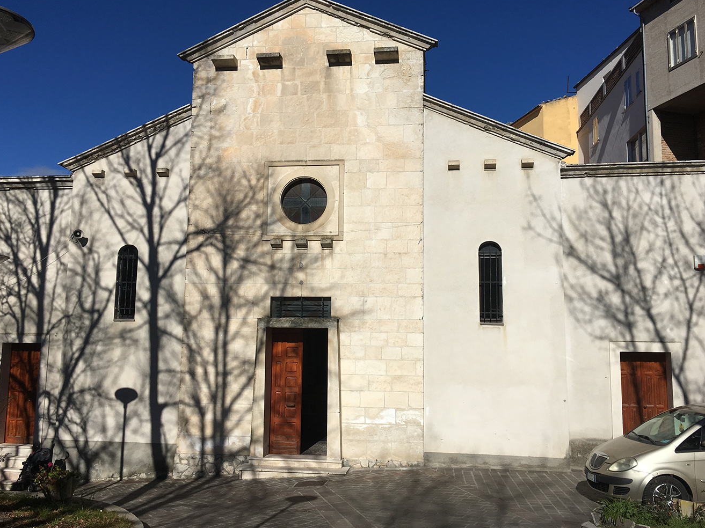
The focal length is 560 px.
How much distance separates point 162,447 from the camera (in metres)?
12.4

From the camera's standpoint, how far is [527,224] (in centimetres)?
1206

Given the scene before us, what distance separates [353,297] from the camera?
12207mm

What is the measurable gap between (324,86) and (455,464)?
28.8 feet

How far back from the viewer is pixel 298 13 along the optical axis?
13.1 meters

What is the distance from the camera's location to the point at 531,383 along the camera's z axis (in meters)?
11.6

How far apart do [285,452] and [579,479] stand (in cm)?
607

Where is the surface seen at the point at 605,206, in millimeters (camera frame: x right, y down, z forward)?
(5455, -1232, 11999)

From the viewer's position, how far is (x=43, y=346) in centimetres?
1344

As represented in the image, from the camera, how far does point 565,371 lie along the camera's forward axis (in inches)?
458

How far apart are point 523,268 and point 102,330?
9613 millimetres

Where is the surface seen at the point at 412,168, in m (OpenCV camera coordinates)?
(1.32, -2.11, 12.38)

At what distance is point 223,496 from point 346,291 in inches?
186

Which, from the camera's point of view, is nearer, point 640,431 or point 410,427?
point 640,431

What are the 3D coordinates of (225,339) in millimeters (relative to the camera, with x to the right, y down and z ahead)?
(-2818, 1677, 12464)

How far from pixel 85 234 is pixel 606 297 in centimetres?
1192

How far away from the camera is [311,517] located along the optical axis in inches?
347

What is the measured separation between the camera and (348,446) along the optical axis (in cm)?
1179

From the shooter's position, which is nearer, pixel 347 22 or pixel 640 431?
pixel 640 431

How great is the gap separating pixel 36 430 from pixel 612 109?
22611 millimetres
